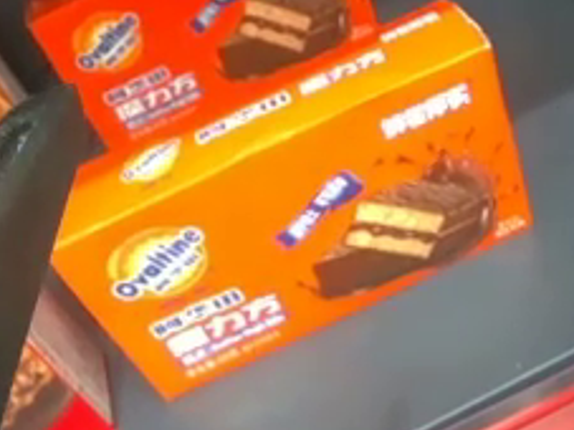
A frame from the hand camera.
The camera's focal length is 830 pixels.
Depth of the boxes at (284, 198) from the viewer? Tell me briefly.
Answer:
0.306 m or so.
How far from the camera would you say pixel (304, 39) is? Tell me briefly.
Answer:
Depth: 0.483 m.
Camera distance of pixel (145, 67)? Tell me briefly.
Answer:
0.464 m, roughly.
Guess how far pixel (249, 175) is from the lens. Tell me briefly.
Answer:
Approximately 0.295 m.
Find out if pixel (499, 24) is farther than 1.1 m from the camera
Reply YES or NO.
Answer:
NO
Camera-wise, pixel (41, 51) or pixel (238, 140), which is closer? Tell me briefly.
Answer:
Going with pixel (238, 140).
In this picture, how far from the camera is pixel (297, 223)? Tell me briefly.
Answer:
I'd estimate 0.316 m.
